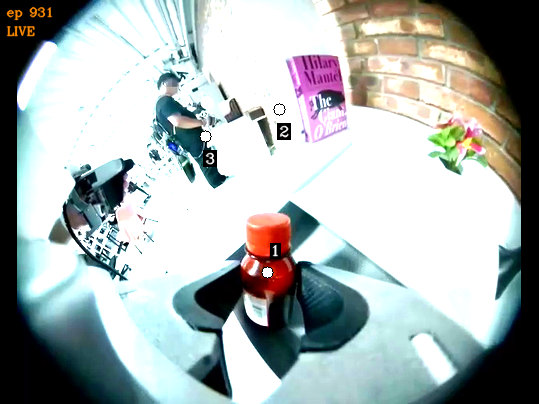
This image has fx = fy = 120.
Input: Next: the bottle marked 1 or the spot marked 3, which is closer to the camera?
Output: the bottle marked 1
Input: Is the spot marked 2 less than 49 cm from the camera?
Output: yes
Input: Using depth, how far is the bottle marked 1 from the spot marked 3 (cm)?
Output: 154.4 cm
